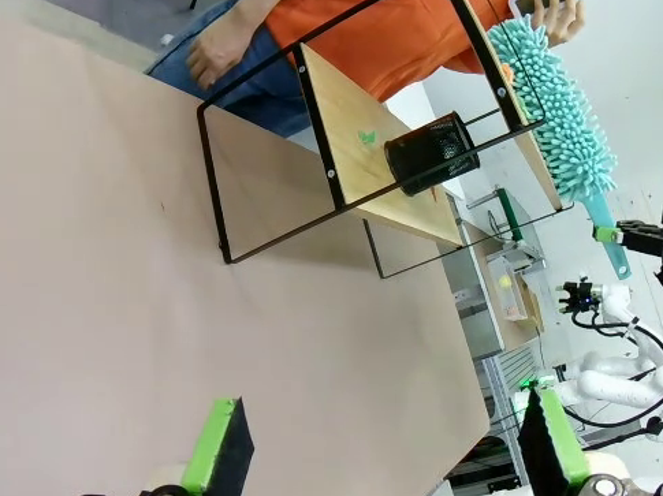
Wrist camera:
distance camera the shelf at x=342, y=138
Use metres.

The depth is 0.516 metres.

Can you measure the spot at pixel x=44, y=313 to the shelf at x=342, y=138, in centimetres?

About 33.7 centimetres.

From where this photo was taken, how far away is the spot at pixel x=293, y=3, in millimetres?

Approximately 690 millimetres.

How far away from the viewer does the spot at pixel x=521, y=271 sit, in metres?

It's about 2.445 metres away.

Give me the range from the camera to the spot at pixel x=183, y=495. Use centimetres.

I'd estimate 9.5 centimetres.

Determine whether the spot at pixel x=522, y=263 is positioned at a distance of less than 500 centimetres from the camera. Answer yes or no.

Yes

